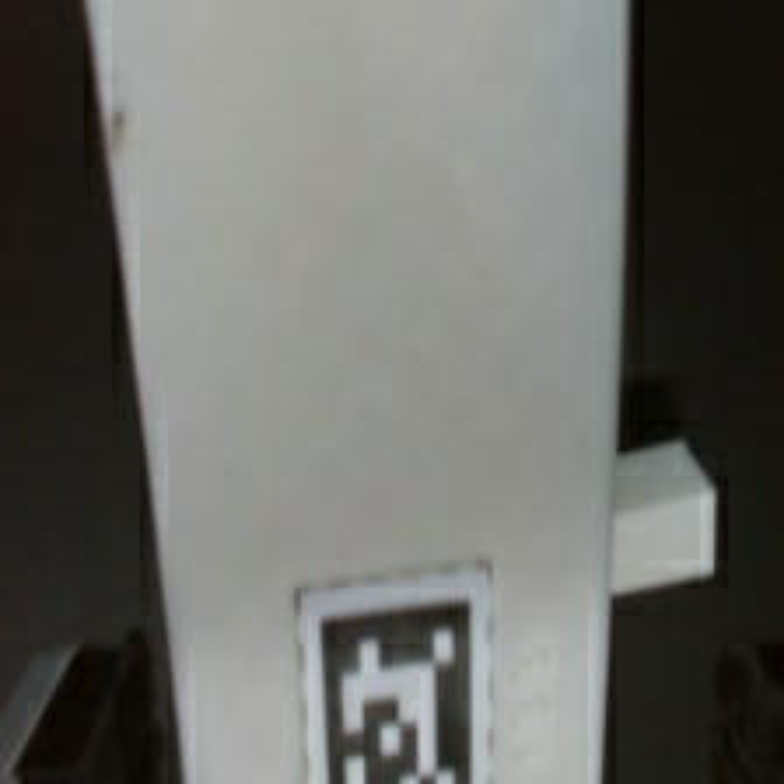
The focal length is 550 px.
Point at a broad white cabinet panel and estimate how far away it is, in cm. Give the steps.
Position in the image: (369, 316)
Edge pixels: (141, 391), (617, 391)
Span in pixels = 617 - 141 = 476 px
True span ≈ 5.8 cm
Distance from the camera = focal length · true span / span in pixels = 550 · 5.8 / 476 = 6.7 cm
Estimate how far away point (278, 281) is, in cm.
6.3
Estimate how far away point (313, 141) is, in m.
0.061
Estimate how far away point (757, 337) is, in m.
0.240
